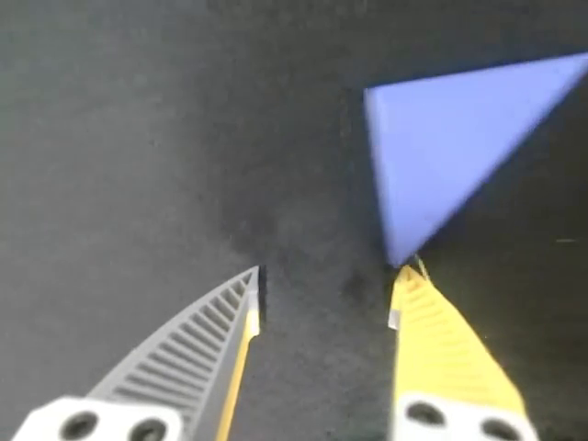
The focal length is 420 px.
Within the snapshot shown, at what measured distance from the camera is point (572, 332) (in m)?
0.11

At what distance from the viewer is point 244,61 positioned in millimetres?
102

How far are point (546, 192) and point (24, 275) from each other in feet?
0.50

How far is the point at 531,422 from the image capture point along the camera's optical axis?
0.12 m

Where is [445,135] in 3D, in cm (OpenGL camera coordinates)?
(3.9, 1.9, -10.2)

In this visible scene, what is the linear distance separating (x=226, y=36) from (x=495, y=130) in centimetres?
6.8

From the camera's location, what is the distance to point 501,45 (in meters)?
0.09

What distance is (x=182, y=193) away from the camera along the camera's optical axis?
11.6 centimetres

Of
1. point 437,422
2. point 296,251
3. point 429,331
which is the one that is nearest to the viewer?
point 437,422

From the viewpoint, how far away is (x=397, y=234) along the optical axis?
0.367 ft

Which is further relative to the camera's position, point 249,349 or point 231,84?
point 249,349

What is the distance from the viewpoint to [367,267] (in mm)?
116

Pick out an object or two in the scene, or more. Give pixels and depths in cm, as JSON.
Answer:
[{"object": "blue-purple triangle", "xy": [450, 138], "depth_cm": 10.2}]

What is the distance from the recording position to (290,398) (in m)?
0.14

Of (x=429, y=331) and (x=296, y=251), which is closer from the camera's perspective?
(x=429, y=331)

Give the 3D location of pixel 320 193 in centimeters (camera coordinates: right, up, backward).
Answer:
(1.0, 0.6, -11.1)

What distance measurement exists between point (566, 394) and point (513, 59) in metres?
0.10

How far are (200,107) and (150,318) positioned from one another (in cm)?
6.9
